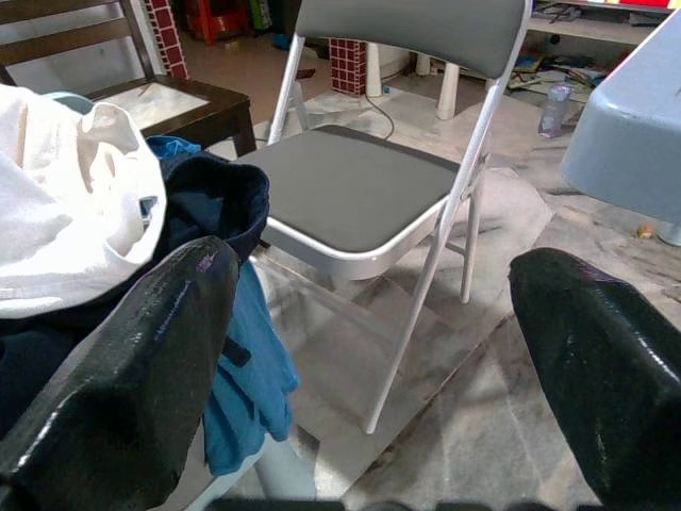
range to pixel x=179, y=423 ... 7.2 centimetres.
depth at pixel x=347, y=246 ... 58.5 centimetres.
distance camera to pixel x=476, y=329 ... 99.0 centimetres.
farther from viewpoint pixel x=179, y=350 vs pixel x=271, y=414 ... Pixel x=271, y=414.
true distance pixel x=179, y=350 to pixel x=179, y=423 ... 1.3 centimetres.
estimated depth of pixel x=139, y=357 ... 6.1 centimetres.
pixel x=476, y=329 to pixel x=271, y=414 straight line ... 70.8 centimetres.
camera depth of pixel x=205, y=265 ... 8.4 centimetres.
